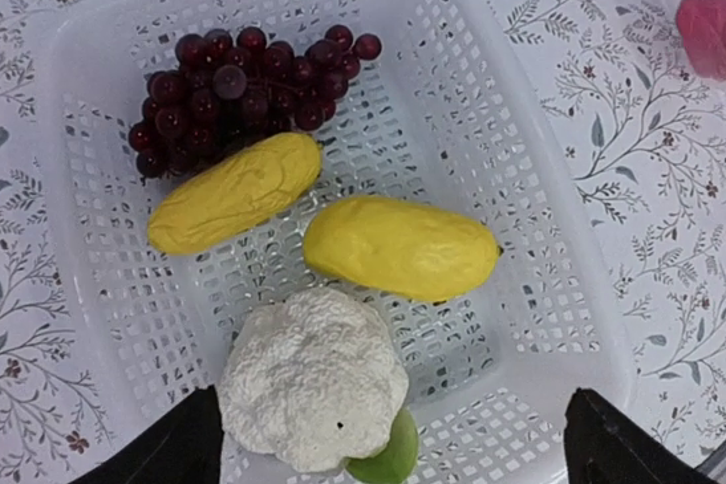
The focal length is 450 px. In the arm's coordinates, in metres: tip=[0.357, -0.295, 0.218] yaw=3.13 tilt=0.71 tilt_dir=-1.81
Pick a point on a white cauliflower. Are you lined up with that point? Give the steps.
White cauliflower: pixel (312, 387)
Where the gripper would land if lowered vertically: (344, 349)
Offset right in the picture ≈ -0.017 m
Offset up in the picture ≈ -0.018 m
Picture right, in the arm's axes = (cos(yaw), sin(yaw)) = (cos(3.13), sin(3.13)) = (-1.000, 0.012)
Picture up, in the arm's axes = (-sin(yaw), cos(yaw)) = (-0.012, -1.000)
Move = offset right × picture right + offset up × picture up = -0.017 × (-1.000, 0.012) + (-0.018) × (-0.012, -1.000) = (0.017, 0.018) m
New position = tip + move = (0.357, -0.295) + (0.017, 0.018) = (0.374, -0.277) m
Length of the move = √(0.017² + 0.018²) = 0.025 m
Lined up (within 0.02 m)? 0.025 ≥ 0.02, so no
